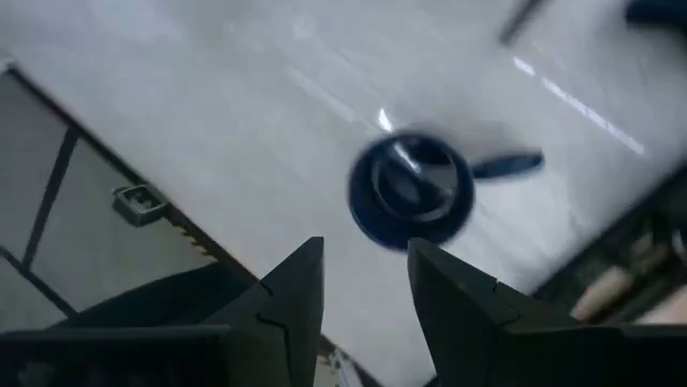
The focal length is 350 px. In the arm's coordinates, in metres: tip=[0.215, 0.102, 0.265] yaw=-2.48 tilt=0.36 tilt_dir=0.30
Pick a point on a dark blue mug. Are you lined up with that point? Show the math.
Dark blue mug: at (411, 184)
Where the gripper would land: (435, 162)
Error right in the image ~ -0.019 m
Error up in the image ~ -0.019 m
Image right, in the arm's axes = (cos(yaw), sin(yaw)) = (cos(-2.48), sin(-2.48)) = (-0.789, -0.614)
Image up, in the arm's axes = (-sin(yaw), cos(yaw)) = (0.614, -0.789)
Move = error right * image right + error up * image up = -0.019 * (-0.789, -0.614) + (-0.019) * (0.614, -0.789) = (0.003, 0.027) m
Target = tip + move = (0.215, 0.102) + (0.003, 0.027) = (0.218, 0.129) m
Distance to move = sqrt(0.003**2 + 0.027**2) = 0.027 m
Lined up (within 0.02 m)? 0.027 >= 0.02, so no
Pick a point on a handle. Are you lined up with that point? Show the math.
Handle: at (511, 165)
Where the gripper would land: (435, 162)
Error right in the image ~ 0.061 m
Error up in the image ~ -0.002 m
Image right, in the arm's axes = (cos(yaw), sin(yaw)) = (cos(-2.48), sin(-2.48)) = (-0.789, -0.614)
Image up, in the arm's axes = (-sin(yaw), cos(yaw)) = (0.614, -0.789)
Move = error right * image right + error up * image up = 0.061 * (-0.789, -0.614) + (-0.002) * (0.614, -0.789) = (-0.049, -0.036) m
Target = tip + move = (0.215, 0.102) + (-0.049, -0.036) = (0.166, 0.066) m
Distance to move = sqrt((-0.049)**2 + (-0.036)**2) = 0.061 m
Lined up (within 0.02 m)? 0.061 >= 0.02, so no
